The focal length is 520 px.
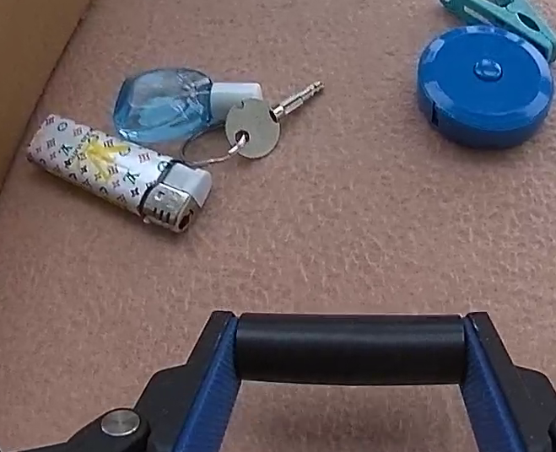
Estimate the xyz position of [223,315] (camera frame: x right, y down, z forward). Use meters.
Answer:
(-0.013, 0.021, 0.123)

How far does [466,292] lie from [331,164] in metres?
0.063

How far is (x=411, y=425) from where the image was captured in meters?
0.139

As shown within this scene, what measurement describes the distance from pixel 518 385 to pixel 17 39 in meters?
0.213

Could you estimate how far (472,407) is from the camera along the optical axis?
103mm

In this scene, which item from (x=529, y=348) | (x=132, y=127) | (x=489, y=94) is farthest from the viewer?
(x=132, y=127)

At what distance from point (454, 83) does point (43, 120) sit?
0.567 feet

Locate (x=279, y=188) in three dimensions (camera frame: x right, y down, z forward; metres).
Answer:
(0.001, -0.013, 0.178)

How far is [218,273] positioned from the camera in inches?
6.66

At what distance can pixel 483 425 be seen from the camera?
0.301ft

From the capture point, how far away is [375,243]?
0.163m

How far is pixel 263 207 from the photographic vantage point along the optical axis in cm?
17.6

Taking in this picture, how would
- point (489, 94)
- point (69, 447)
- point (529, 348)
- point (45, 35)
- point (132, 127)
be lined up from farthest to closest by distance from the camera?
point (45, 35) > point (132, 127) > point (489, 94) > point (529, 348) > point (69, 447)

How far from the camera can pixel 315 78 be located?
195 millimetres

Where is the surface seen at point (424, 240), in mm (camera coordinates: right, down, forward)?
(46, 5, 160)

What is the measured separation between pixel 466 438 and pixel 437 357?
42mm

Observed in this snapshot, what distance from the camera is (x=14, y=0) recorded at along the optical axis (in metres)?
0.180

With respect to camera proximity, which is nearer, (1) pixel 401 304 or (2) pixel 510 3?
(1) pixel 401 304

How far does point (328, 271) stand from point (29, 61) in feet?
0.508

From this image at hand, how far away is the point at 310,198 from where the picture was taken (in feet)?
0.571

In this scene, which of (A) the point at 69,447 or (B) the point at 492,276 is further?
(B) the point at 492,276

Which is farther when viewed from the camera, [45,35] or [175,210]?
[45,35]
